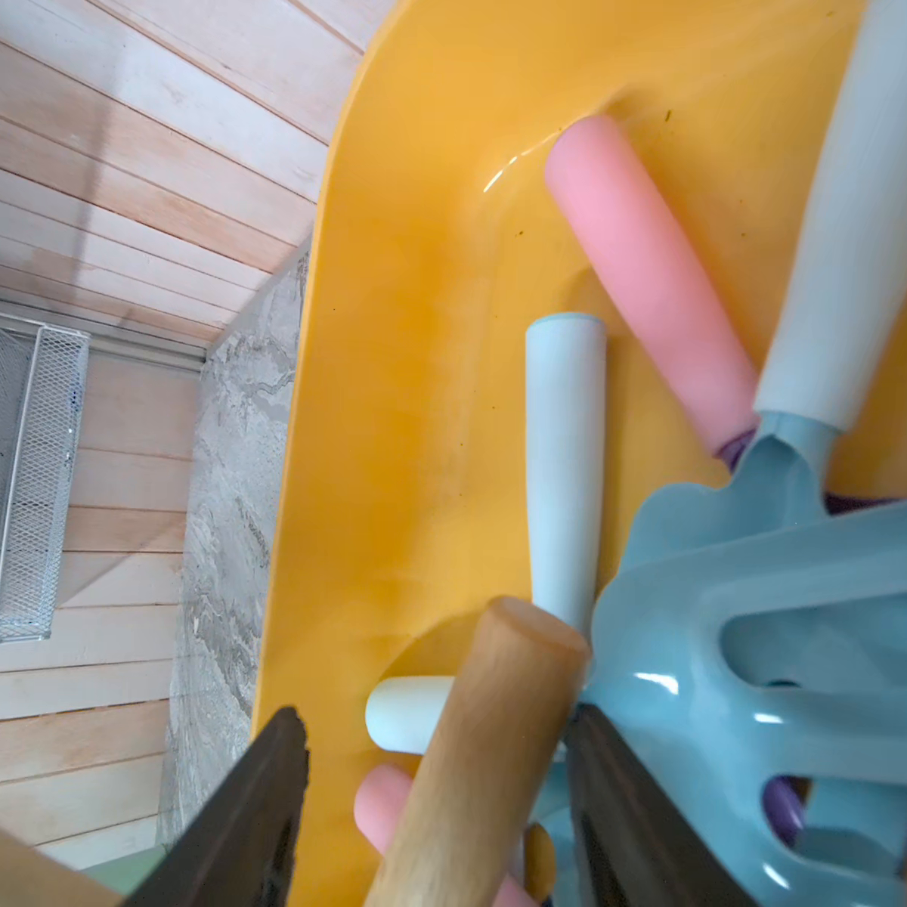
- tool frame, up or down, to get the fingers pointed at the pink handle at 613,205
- up
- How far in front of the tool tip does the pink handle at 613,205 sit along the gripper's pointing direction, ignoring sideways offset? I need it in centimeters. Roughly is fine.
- around 9 cm
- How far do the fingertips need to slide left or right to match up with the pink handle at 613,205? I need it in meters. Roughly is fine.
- 0.05 m to the right
